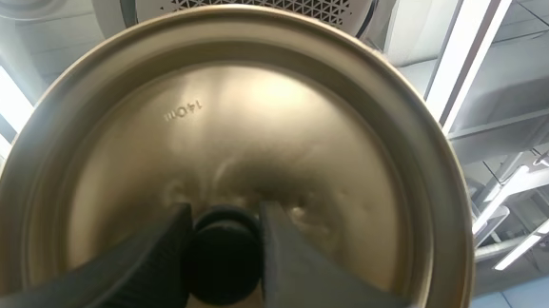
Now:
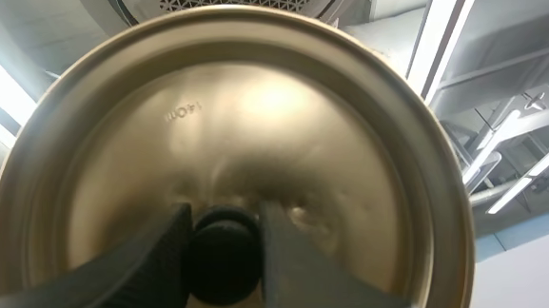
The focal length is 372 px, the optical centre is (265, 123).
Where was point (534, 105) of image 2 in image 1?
[542, 162]
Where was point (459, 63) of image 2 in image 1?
[467, 116]
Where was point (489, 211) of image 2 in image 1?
[496, 267]
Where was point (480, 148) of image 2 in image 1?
[487, 201]
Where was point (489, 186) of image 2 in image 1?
[496, 241]
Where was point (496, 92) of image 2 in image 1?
[504, 147]
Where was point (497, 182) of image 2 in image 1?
[504, 237]
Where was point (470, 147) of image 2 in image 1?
[477, 199]
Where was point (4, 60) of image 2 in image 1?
[25, 87]
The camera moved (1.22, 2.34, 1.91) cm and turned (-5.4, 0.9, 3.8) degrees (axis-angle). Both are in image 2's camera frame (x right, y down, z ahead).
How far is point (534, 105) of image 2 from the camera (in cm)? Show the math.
In image 1: (542, 162)
Lens distortion: small
With the camera's turn undone = (542, 162) rotated by (5.4, -0.9, -3.8) degrees = (533, 109)
Parallax in y = 109 − 105 = 4 px, too small to triangulate
Estimated depth ≈ 283.6 cm
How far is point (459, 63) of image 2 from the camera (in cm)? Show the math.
In image 1: (467, 116)
Lens distortion: small
With the camera's turn undone = (467, 116) rotated by (5.4, -0.9, -3.8) degrees = (459, 68)
Parallax in y = 68 − 63 = 5 px, too small to triangulate
Estimated depth ≈ 203.2 cm
